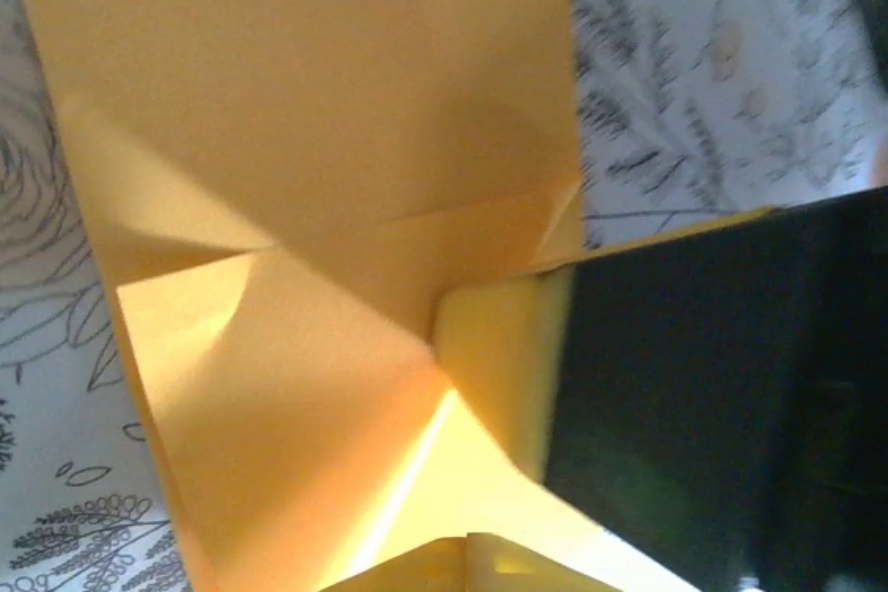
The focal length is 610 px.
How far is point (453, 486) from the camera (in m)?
0.137
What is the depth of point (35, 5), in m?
0.083
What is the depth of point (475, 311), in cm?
10.9
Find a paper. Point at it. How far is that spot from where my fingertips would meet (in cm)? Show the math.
Where the fingertips would meet: pixel (468, 567), depth ≈ 9.4 cm
Paper: pixel (264, 131), depth ≈ 10.2 cm
Ahead = object depth - fingertip depth = 10.2 - 9.4 = 0.8 cm
Right of the fingertips ≈ -3.4 cm
Down from the fingertips ≈ -7.0 cm
Straight-line distance = √(ahead² + right² + down²) = √(0.8² + (-3.4)² + (-7.0)²) = 7.8 cm
